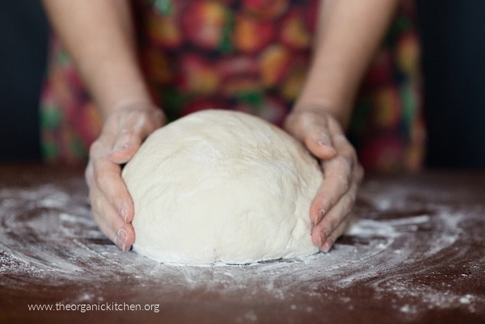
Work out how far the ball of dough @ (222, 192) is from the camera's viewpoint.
84.9 centimetres.
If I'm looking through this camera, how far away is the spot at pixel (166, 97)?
123.4 centimetres.
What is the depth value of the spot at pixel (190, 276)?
80.8 centimetres.
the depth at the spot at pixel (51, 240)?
90.8 centimetres.
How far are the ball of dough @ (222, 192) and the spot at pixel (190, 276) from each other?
9.8 centimetres.
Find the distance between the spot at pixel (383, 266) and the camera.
83.9 centimetres.
